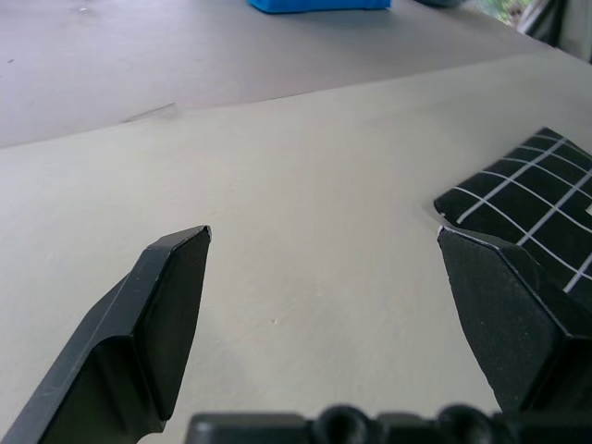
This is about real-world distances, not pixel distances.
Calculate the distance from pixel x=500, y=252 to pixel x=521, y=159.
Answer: 11.1 in
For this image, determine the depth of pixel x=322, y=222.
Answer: 8.6 in
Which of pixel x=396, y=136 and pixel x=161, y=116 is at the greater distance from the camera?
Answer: Pixel x=396, y=136
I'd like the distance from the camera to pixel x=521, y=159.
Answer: 12.1 in
